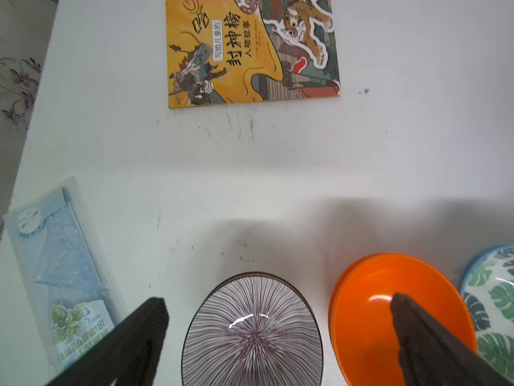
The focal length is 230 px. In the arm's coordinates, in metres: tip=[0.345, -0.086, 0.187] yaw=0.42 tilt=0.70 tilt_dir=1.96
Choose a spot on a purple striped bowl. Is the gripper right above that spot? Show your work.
Purple striped bowl: pixel (252, 333)
Going straight down, the gripper lands at: (275, 258)
Error right in the picture ≈ -0.022 m
Error up in the picture ≈ -0.062 m
Picture right, in the arm's axes = (cos(yaw), sin(yaw)) = (cos(0.42), sin(0.42)) = (0.913, 0.408)
Picture up, in the arm's axes = (-sin(yaw), cos(yaw)) = (-0.408, 0.913)
Move = error right * picture right + error up * picture up = -0.022 * (0.913, 0.408) + (-0.062) * (-0.408, 0.913) = (0.005, -0.066) m
Goal = tip + move = (0.345, -0.086) + (0.005, -0.066) = (0.350, -0.152) m
Length of the move = sqrt(0.005^2 + (-0.066)^2) = 0.066 m
Lined up (within 0.02 m)? 0.066 >= 0.02, so no
